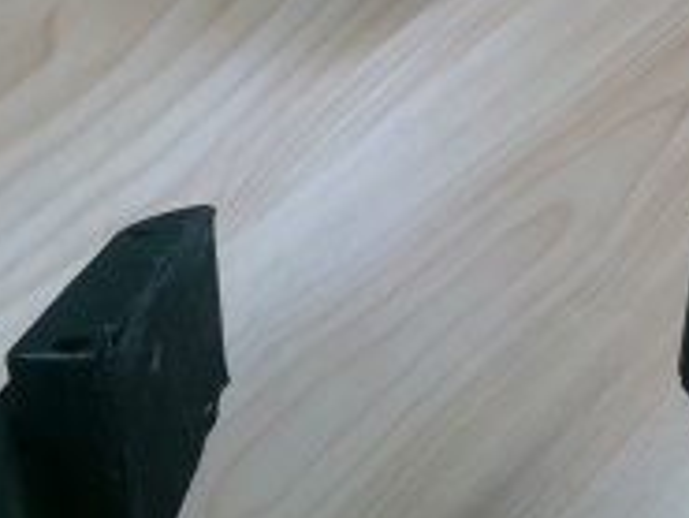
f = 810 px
What's the 3D distance the spot at (672, 50) to the spot at (124, 471)?

about 7.4 inches

If I'm looking through this camera, how far away is the spot at (117, 333)?

about 3.0 inches

If you measured straight from the spot at (608, 199) to the spot at (1, 311) with a ruler, what would you get?

about 5.5 inches

Need depth of the spot at (672, 50) from the camera.

about 8.3 inches

Please report the distance between the lens and the spot at (608, 199).

about 7.5 inches

